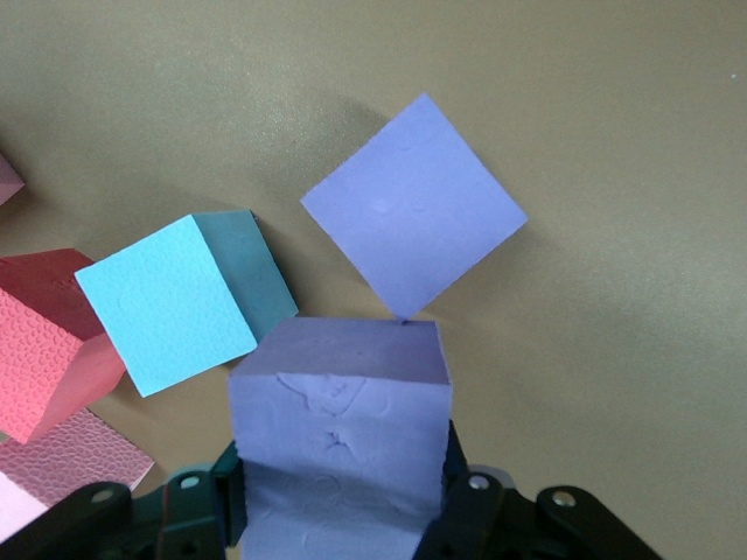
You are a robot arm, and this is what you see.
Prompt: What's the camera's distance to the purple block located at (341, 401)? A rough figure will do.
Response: Approx. 0.12 m

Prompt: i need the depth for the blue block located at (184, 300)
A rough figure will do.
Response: Approx. 0.18 m

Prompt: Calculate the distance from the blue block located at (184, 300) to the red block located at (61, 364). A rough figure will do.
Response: Approx. 0.06 m

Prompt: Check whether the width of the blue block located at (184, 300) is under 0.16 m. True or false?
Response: True

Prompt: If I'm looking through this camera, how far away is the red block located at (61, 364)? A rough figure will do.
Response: Approx. 0.19 m

